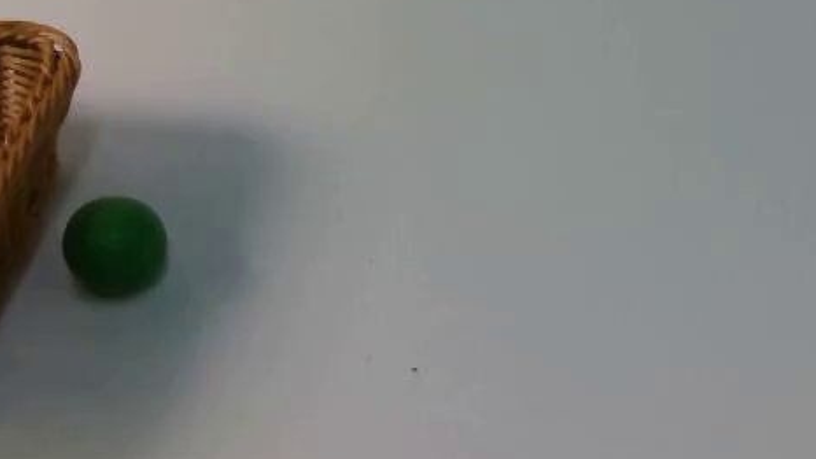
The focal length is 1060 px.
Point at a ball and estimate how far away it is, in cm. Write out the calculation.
Location: (114, 246)
Endpoints: (114, 197), (114, 300)
Span in the image = 300 - 197 = 103 px
True span ~ 4.7 cm
Depth = focal length * true span / span in the image = 1060 * 4.7 / 103 = 48.4 cm
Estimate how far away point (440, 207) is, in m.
0.524
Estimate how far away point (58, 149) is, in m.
0.559
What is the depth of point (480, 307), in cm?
48.1
